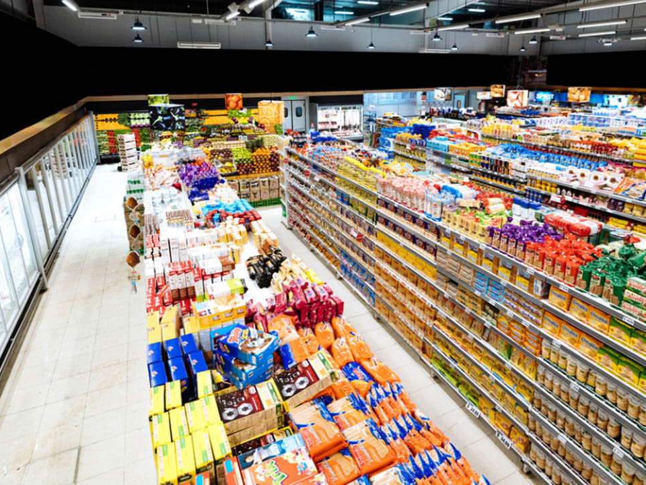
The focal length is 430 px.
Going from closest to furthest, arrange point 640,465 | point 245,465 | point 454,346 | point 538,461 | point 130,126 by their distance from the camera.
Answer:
1. point 245,465
2. point 640,465
3. point 538,461
4. point 454,346
5. point 130,126

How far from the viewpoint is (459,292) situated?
460cm

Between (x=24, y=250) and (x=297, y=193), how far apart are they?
5216mm

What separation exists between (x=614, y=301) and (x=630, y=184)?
153 inches

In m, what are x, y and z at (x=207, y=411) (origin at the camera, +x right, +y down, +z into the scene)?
(-0.74, 1.08, 2.79)

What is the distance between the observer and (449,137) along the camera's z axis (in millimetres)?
11308

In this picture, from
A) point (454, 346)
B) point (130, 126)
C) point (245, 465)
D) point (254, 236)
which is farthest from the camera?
point (130, 126)

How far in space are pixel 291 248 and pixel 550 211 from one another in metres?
5.51

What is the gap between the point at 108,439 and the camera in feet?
14.8

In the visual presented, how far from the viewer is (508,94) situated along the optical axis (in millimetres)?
16809

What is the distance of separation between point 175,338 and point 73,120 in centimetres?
1274

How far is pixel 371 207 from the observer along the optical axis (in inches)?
249

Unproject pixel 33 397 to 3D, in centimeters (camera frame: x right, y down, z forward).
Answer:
(-340, 182, 519)

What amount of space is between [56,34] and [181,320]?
1817cm

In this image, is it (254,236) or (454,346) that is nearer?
(454,346)

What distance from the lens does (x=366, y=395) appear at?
145 inches

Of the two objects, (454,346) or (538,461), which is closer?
(538,461)

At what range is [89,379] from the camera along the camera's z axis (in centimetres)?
544

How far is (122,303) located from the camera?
23.9ft

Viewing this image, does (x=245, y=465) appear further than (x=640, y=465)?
No

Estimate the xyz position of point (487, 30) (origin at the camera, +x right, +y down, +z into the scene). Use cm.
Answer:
(610, -782, 1570)

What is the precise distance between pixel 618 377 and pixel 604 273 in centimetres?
76

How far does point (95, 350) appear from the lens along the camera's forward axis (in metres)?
6.02
